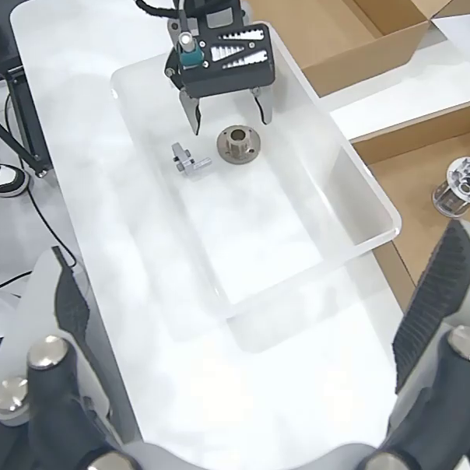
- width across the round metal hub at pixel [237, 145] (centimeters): 5.3
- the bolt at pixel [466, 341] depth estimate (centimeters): 7.5
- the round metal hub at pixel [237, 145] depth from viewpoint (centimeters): 46.1
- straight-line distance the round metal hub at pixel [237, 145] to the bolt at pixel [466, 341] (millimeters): 406
